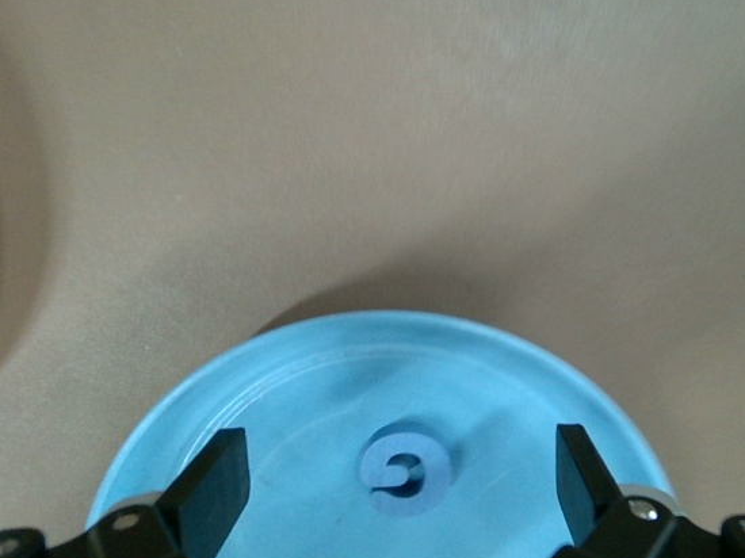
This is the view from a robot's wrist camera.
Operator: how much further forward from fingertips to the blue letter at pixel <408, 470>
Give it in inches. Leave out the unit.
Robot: 0.5
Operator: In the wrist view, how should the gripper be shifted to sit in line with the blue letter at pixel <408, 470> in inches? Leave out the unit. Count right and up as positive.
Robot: 0.0, -0.8
